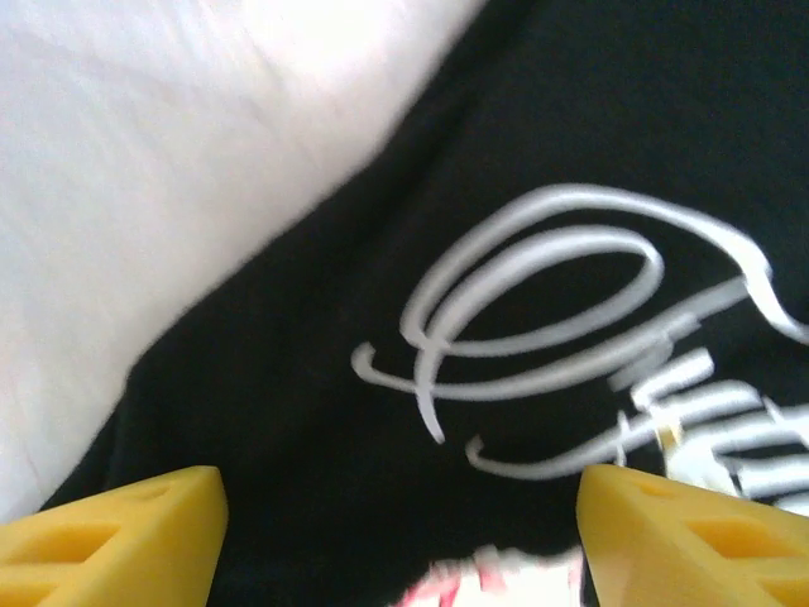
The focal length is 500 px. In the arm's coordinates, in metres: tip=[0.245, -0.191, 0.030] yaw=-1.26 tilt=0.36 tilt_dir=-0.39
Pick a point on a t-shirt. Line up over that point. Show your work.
T-shirt: at (292, 378)
Going straight down, the gripper lands at: (392, 473)
Offset right in the image ≈ -0.019 m
Offset up in the image ≈ 0.021 m
Image right, in the arm's axes = (cos(yaw), sin(yaw)) = (cos(-1.26), sin(-1.26)) = (0.306, -0.952)
Image up, in the arm's axes = (-sin(yaw), cos(yaw)) = (0.952, 0.306)
Move = offset right * image right + offset up * image up = -0.019 * (0.306, -0.952) + 0.021 * (0.952, 0.306) = (0.014, 0.025) m
Target = tip + move = (0.245, -0.191) + (0.014, 0.025) = (0.259, -0.166) m
Length of the move = sqrt(0.014^2 + 0.025^2) = 0.029 m
Already lined up (within 0.02 m)? 0.029 >= 0.02, so no
